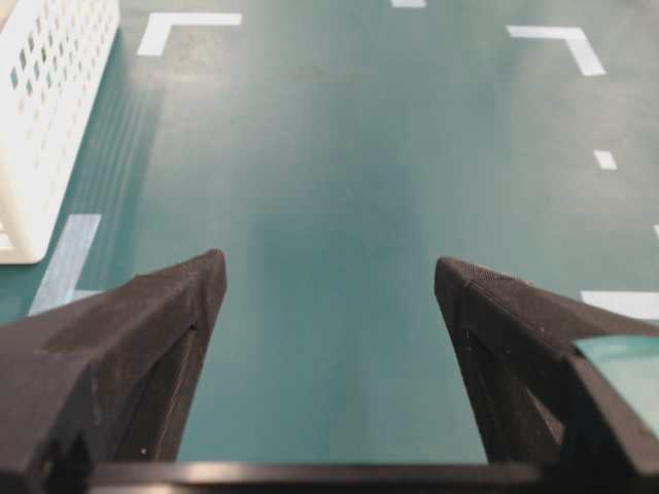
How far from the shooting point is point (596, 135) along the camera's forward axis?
1.477ft

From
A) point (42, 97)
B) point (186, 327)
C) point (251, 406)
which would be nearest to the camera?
point (186, 327)

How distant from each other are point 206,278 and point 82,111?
0.997ft

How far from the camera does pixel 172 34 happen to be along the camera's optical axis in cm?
51.6

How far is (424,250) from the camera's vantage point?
0.37 meters

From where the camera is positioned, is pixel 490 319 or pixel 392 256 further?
pixel 392 256

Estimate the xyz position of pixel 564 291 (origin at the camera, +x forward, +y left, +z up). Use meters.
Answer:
(0.351, -0.132, -0.026)

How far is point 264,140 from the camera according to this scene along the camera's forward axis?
1.407ft

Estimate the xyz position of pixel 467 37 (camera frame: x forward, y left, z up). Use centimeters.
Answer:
(53.5, -12.3, 16.8)

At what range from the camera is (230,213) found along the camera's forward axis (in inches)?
14.97

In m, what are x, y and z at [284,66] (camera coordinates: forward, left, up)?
(0.492, 0.025, 0.133)

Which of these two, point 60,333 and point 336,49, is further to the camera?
point 336,49

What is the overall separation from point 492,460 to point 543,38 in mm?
487

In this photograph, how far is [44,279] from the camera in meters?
0.34

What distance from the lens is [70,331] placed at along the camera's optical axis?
108 millimetres

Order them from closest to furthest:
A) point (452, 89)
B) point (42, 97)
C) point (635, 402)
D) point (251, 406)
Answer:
point (635, 402), point (251, 406), point (42, 97), point (452, 89)

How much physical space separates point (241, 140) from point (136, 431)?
31.7 centimetres

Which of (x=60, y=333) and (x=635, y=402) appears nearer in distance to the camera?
(x=635, y=402)

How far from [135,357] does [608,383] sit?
0.07 m

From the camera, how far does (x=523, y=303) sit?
119mm

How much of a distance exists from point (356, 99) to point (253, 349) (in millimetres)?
222

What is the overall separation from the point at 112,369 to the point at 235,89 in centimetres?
38.8

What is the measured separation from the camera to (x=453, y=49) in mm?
520
